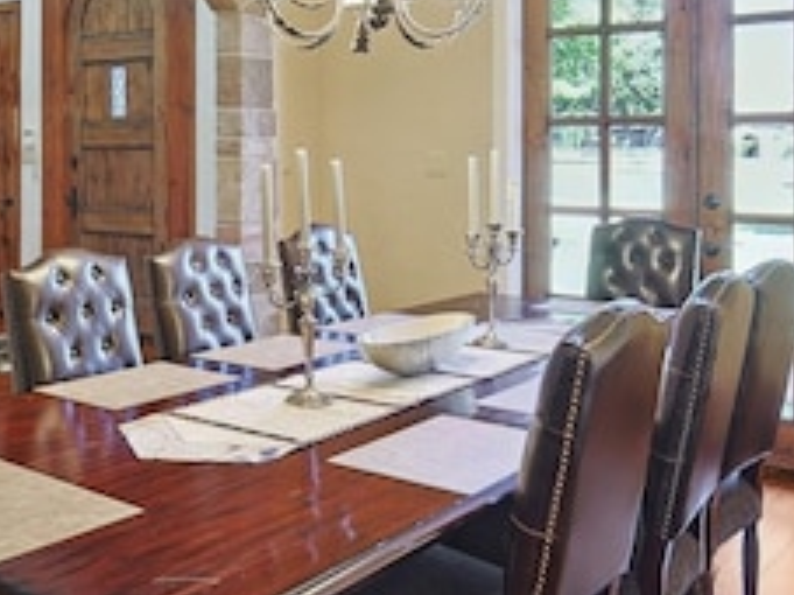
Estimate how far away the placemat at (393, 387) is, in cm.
247.6
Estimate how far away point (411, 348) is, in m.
2.523
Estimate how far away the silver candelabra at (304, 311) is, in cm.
221.9
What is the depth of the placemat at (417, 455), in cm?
195.2
